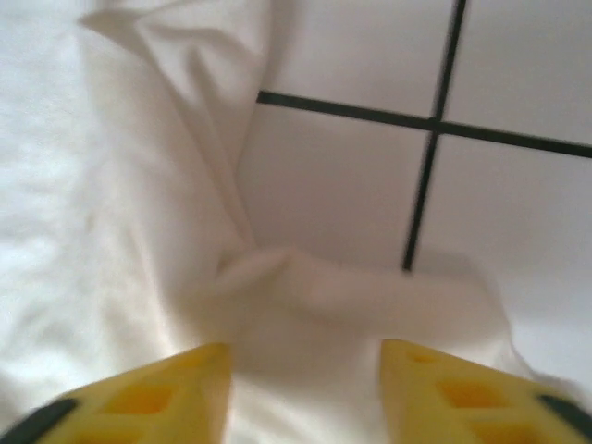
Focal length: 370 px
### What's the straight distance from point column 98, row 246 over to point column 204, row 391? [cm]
7.4 cm

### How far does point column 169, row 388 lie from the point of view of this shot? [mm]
Somewhere near 70 mm.

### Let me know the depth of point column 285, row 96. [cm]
Its depth is about 11.7 cm.

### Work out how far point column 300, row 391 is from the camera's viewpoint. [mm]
I'd estimate 108 mm.

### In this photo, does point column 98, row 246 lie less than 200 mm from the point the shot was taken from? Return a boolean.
true

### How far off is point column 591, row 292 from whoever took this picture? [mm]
That's 120 mm.

